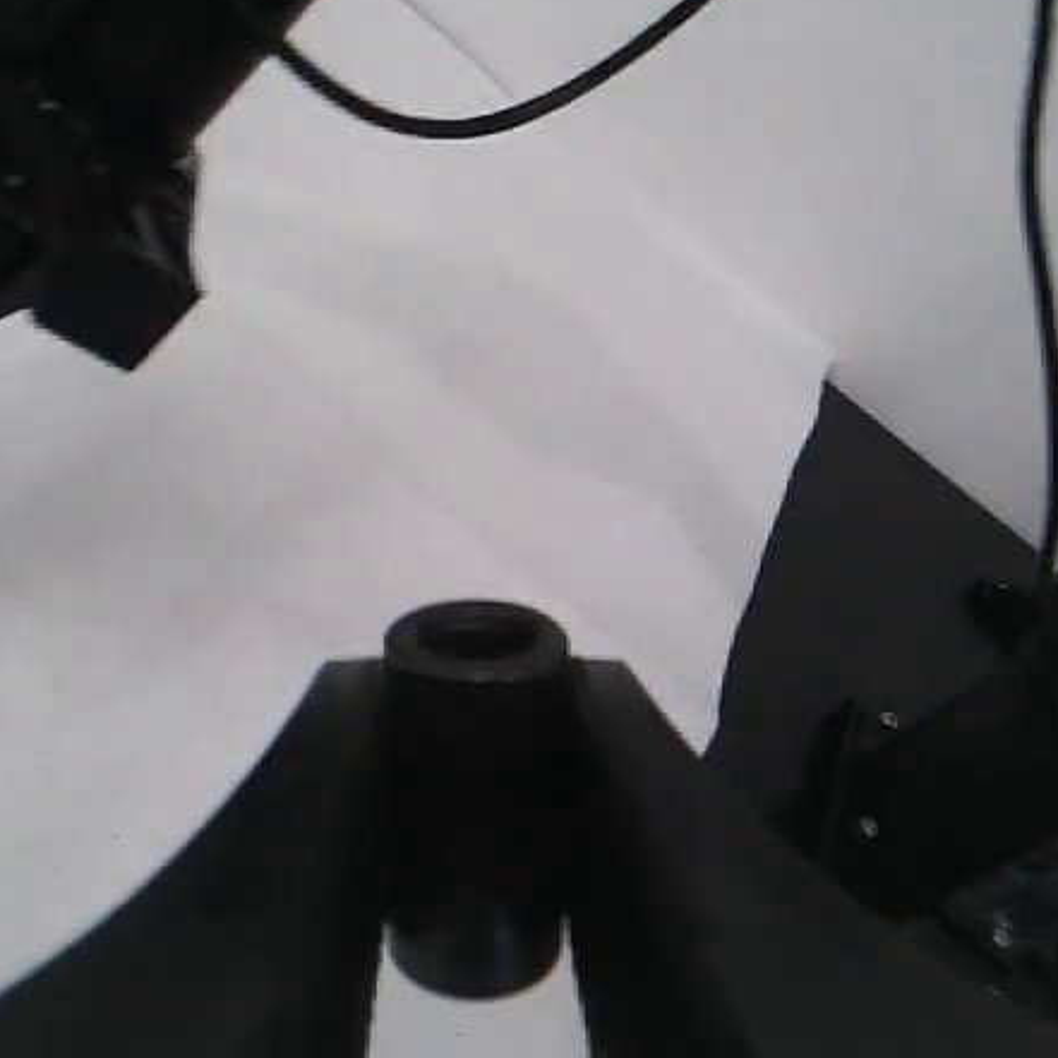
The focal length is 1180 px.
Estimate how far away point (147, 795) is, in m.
0.35
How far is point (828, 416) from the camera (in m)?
0.75
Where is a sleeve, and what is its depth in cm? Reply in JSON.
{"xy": [473, 828], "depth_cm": 10.4}
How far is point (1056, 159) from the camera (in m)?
0.66
